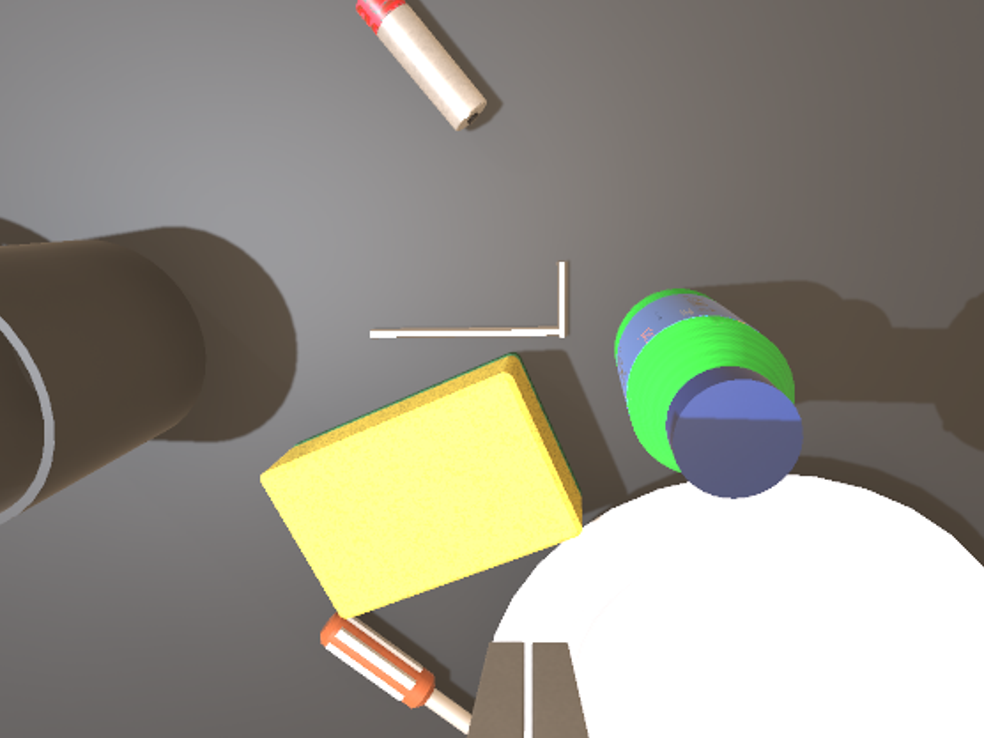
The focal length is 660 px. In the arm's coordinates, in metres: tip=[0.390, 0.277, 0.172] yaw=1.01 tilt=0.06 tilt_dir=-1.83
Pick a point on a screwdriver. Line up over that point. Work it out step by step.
Screwdriver: at (390, 668)
Spot straight below the gripper: (556, 379)
Offset right in the picture ≈ -0.070 m
Offset up in the picture ≈ -0.128 m
Picture right, in the arm's axes = (cos(yaw), sin(yaw)) = (cos(1.01), sin(1.01)) = (0.532, 0.847)
Picture up, in the arm's axes = (-sin(yaw), cos(yaw)) = (-0.847, 0.532)
Move = offset right × picture right + offset up × picture up = -0.070 × (0.532, 0.847) + (-0.128) × (-0.847, 0.532) = (0.071, -0.127) m
New position = tip + move = (0.390, 0.277) + (0.071, -0.127) = (0.461, 0.150) m
Length of the move = √(0.071² + (-0.127)²) = 0.145 m
Lined up already (within 0.02 m)? 0.145 ≥ 0.02, so no
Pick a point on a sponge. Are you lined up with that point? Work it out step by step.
Sponge: at (429, 489)
Spot straight below the gripper: (556, 379)
Offset right in the picture ≈ -0.044 m
Offset up in the picture ≈ -0.033 m
Picture right, in the arm's axes = (cos(yaw), sin(yaw)) = (cos(1.01), sin(1.01)) = (0.532, 0.847)
Picture up, in the arm's axes = (-sin(yaw), cos(yaw)) = (-0.847, 0.532)
Move = offset right × picture right + offset up × picture up = -0.044 × (0.532, 0.847) + (-0.033) × (-0.847, 0.532) = (0.005, -0.055) m
New position = tip + move = (0.390, 0.277) + (0.005, -0.055) = (0.395, 0.222) m
Length of the move = √(0.005² + (-0.055)²) = 0.055 m
Lined up (within 0.02 m)? 0.055 ≥ 0.02, so no
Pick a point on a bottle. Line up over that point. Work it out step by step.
Bottle: at (708, 393)
Spot straight below the gripper: (556, 379)
Offset right in the picture ≈ 0.038 m
Offset up in the picture ≈ 0.025 m (measured parallel to the ground, though from here the point appears below the landing spot)
Picture right, in the arm's axes = (cos(yaw), sin(yaw)) = (cos(1.01), sin(1.01)) = (0.532, 0.847)
Picture up, in the arm's axes = (-sin(yaw), cos(yaw)) = (-0.847, 0.532)
Move = offset right × picture right + offset up × picture up = 0.038 × (0.532, 0.847) + 0.025 × (-0.847, 0.532) = (-0.001, 0.045) m
New position = tip + move = (0.390, 0.277) + (-0.001, 0.045) = (0.389, 0.322) m
Length of the move = √((-0.001)² + 0.045²) = 0.045 m
Lined up already (within 0.02 m)? 0.045 ≥ 0.02, so no
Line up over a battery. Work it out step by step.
Battery: at (420, 55)
Spot straight below the gripper: (556, 379)
Offset right in the picture ≈ -0.047 m
Offset up in the picture ≈ 0.112 m
Picture right, in the arm's axes = (cos(yaw), sin(yaw)) = (cos(1.01), sin(1.01)) = (0.532, 0.847)
Picture up, in the arm's axes = (-sin(yaw), cos(yaw)) = (-0.847, 0.532)
Move = offset right × picture right + offset up × picture up = -0.047 × (0.532, 0.847) + 0.112 × (-0.847, 0.532) = (-0.120, 0.020) m
New position = tip + move = (0.390, 0.277) + (-0.120, 0.020) = (0.270, 0.297) m
Length of the move = √((-0.120)² + 0.020²) = 0.122 m
Lined up already (within 0.02 m)? 0.122 ≥ 0.02, so no
